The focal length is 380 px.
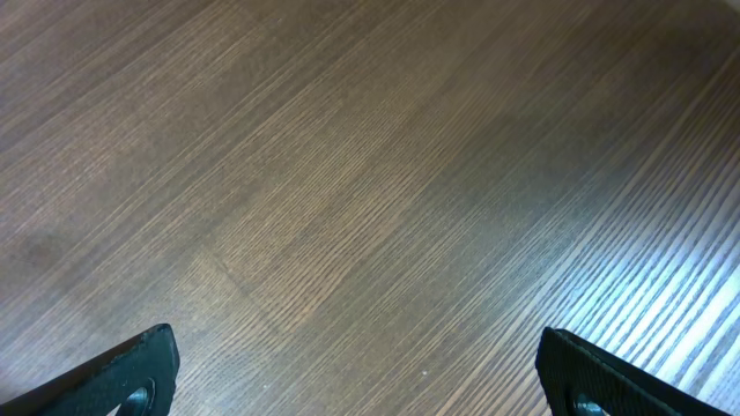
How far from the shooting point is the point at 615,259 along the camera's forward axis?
0.305 metres

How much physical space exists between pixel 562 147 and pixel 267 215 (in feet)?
0.840

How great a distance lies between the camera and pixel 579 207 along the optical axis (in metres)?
0.312

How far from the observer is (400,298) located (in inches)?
11.61

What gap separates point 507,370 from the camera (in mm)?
287

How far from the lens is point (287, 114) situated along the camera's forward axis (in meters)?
0.320

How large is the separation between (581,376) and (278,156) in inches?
10.83

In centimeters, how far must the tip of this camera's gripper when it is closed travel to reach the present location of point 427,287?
21.0

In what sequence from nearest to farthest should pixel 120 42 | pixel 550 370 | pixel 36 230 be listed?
1. pixel 550 370
2. pixel 36 230
3. pixel 120 42

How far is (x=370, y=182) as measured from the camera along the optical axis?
12.26 inches

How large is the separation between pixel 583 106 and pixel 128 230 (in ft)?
1.305

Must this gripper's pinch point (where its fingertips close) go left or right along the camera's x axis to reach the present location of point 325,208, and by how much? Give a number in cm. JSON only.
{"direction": "left", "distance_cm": 3.3}

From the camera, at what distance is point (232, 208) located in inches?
11.98

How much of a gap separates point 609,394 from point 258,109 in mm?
310

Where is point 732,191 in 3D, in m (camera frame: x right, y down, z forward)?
(0.312, -0.013, 0.317)

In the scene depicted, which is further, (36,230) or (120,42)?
(120,42)

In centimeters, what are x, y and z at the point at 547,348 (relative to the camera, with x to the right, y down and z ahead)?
(4.5, 3.5, 9.2)

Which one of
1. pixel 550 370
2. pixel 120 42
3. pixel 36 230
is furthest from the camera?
pixel 120 42

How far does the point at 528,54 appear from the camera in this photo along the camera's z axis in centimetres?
33.6

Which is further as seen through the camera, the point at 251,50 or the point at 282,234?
the point at 251,50

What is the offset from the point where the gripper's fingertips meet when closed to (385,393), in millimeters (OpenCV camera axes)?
(15, 106, 187)

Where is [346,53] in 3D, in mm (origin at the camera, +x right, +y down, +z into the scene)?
(-18, -136, 333)

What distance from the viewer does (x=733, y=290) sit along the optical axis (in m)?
0.302

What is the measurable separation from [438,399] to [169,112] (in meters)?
0.319

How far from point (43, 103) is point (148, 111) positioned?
0.295ft

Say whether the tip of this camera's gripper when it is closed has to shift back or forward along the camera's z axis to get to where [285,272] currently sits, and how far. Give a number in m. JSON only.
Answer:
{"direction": "forward", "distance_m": 0.201}
